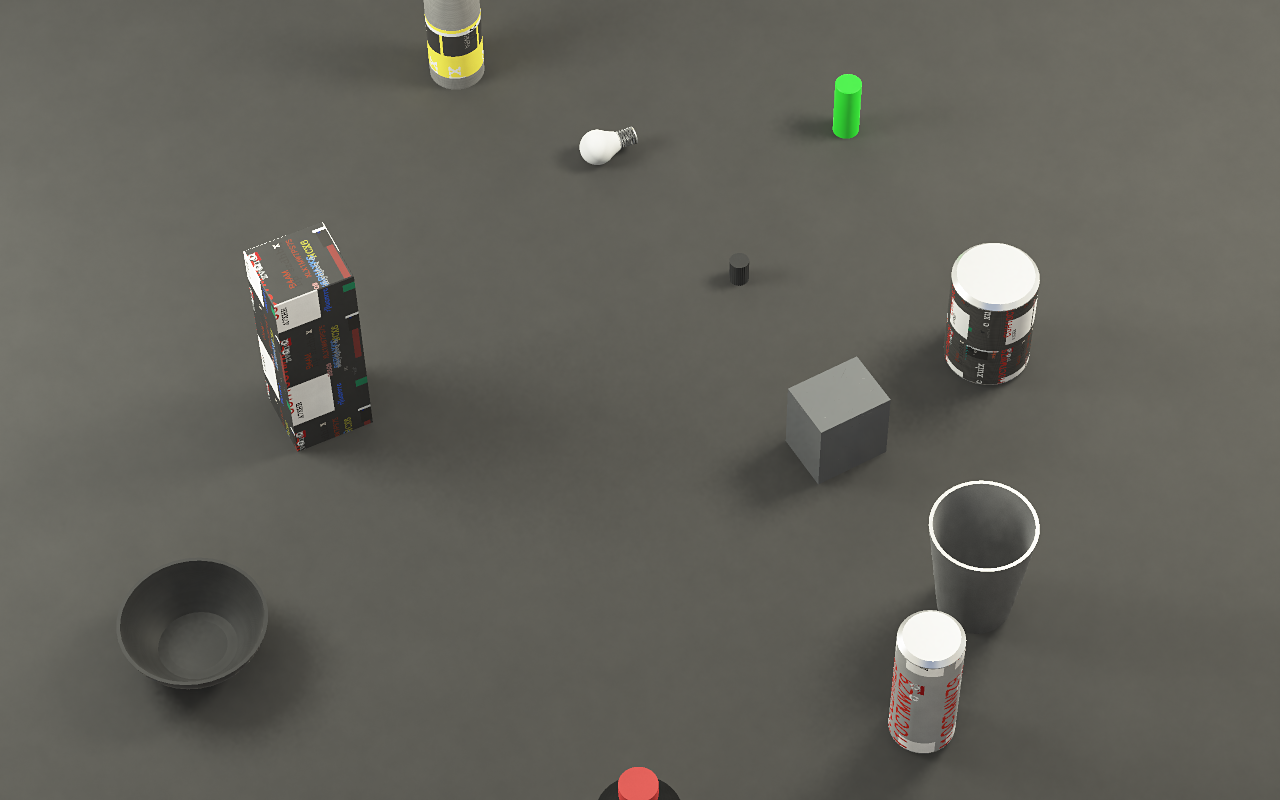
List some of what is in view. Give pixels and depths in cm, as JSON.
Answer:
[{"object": "box", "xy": [309, 335], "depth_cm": 261.2}, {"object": "cylinder", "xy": [847, 106], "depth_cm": 289.3}]

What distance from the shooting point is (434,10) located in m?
2.898

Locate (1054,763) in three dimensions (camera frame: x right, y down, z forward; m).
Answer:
(0.327, 0.287, 2.532)

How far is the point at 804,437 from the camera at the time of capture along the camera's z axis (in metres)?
2.679

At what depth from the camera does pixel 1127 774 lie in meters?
2.525

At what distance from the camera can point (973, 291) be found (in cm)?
267.9

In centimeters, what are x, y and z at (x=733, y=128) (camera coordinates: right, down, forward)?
(8.6, -24.9, 293.8)

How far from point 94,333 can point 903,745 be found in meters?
0.807

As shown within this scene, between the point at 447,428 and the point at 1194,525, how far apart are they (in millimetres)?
635

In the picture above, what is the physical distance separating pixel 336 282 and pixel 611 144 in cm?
40.8

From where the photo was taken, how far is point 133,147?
2932 millimetres

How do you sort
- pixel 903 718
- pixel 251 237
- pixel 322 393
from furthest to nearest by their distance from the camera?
pixel 251 237, pixel 322 393, pixel 903 718

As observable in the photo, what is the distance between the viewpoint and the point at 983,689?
2573 mm

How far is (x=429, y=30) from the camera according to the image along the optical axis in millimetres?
2923

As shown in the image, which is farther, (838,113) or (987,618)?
(838,113)

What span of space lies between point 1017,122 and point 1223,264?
0.788 feet

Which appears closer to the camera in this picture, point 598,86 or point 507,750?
point 507,750

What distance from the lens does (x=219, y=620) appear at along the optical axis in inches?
102.99
